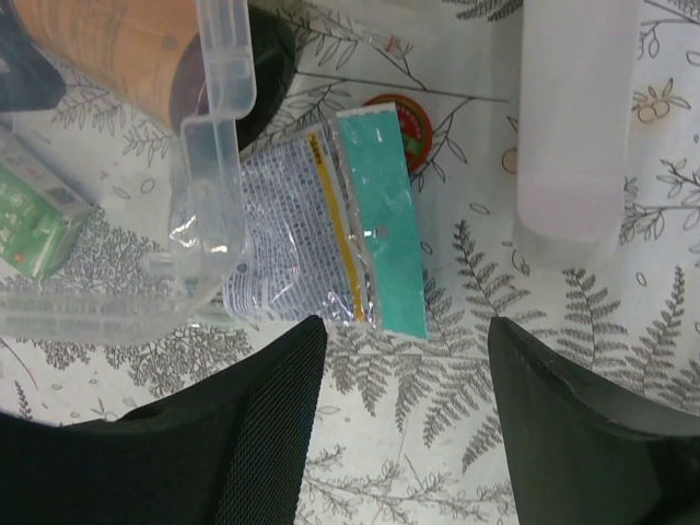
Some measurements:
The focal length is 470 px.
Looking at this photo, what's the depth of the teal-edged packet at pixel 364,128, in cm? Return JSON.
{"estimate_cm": 13.9}

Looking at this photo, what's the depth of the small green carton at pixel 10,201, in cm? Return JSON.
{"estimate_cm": 16.7}

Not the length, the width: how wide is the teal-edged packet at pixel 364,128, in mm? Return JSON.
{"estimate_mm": 21}

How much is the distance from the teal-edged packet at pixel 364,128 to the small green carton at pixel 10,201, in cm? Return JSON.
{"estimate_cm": 13.3}

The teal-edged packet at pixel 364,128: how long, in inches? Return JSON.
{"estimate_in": 3.0}

